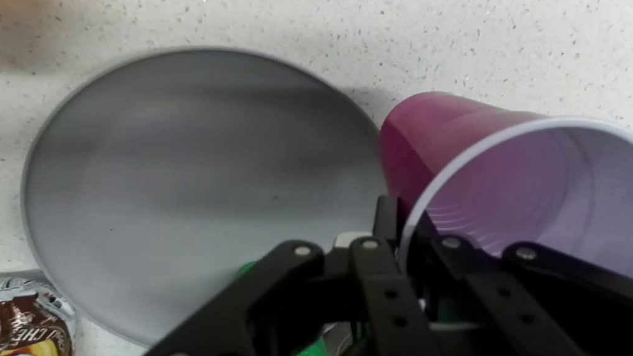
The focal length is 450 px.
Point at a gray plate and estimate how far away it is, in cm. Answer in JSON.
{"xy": [202, 157], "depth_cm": 30.9}
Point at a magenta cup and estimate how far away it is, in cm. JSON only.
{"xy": [603, 190], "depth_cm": 16.8}
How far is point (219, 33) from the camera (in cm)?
27.3
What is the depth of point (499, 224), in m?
0.213
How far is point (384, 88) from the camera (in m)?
0.300
